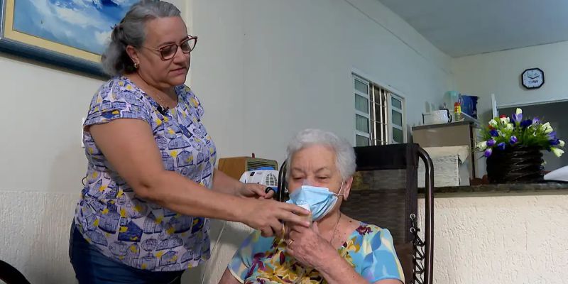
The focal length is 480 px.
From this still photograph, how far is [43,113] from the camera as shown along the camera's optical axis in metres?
1.72

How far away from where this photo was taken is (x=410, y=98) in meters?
5.17

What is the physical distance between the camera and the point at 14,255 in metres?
1.58

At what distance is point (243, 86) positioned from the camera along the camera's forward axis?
2.72 meters

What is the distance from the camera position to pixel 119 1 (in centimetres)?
203

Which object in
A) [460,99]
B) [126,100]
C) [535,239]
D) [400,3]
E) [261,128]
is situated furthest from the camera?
[460,99]

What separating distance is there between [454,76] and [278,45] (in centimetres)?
419

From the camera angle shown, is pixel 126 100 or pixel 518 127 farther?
pixel 518 127

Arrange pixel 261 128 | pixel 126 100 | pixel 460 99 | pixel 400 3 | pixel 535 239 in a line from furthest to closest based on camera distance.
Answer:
pixel 460 99, pixel 400 3, pixel 261 128, pixel 535 239, pixel 126 100

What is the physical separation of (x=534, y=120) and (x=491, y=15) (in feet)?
12.3

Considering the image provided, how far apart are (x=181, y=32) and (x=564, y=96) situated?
5.70m

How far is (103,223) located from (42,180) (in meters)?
0.52

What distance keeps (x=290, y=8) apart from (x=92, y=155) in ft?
7.20

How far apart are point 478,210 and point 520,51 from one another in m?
5.16

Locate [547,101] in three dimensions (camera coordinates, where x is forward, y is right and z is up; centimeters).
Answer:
(586, 318, 48)

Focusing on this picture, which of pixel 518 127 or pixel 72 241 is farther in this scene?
pixel 518 127

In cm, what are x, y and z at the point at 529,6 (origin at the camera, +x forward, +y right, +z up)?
(475, 241, 133)

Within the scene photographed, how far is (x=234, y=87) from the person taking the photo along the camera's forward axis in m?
2.65

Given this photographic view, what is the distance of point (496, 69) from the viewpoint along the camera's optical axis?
6176 millimetres

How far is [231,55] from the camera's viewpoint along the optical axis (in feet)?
8.68

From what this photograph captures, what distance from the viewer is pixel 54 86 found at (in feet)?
5.79

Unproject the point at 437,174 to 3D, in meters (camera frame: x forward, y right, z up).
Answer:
(1.84, 0.58, -0.12)
